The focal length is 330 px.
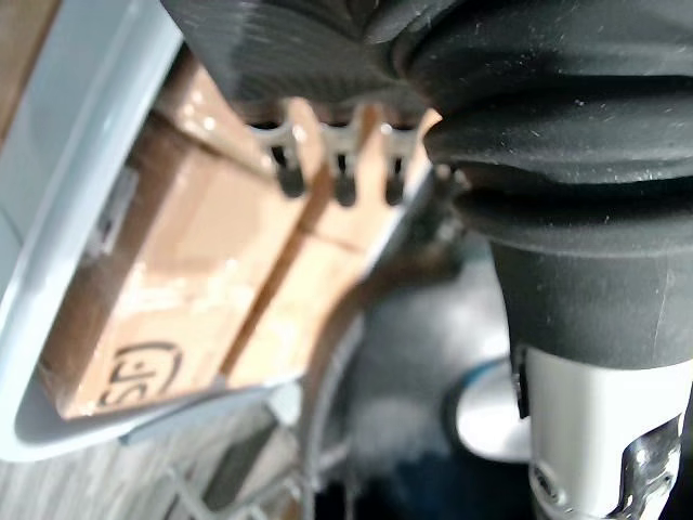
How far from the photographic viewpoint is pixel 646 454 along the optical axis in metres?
0.076

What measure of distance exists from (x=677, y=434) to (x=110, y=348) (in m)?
0.364

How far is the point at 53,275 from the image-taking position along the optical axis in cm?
23.8

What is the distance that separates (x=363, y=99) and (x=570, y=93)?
58mm

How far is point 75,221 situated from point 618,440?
0.305 m

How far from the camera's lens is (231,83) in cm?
9.6

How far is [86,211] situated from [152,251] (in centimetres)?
5.7

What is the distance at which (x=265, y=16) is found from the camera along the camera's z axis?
0.234 feet

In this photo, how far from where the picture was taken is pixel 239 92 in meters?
0.100

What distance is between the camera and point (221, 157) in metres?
0.273

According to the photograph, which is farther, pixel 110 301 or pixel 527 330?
pixel 110 301

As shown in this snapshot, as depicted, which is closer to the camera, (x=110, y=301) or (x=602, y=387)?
(x=602, y=387)

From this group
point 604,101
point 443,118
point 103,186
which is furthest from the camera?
point 103,186

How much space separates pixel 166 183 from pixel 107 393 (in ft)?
0.668

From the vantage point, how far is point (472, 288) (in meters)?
0.157

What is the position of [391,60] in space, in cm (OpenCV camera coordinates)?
(0.7, -4.3, 6.8)

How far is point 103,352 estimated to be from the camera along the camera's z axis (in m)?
0.290

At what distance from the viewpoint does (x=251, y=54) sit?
0.082 metres

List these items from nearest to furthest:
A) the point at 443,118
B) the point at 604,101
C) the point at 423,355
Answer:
the point at 604,101
the point at 443,118
the point at 423,355

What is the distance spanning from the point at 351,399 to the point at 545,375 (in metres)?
0.103

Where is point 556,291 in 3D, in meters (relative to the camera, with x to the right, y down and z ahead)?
(0.040, 0.004, 0.066)

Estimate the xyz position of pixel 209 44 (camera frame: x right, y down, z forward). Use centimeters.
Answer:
(-3.6, -5.6, 8.1)
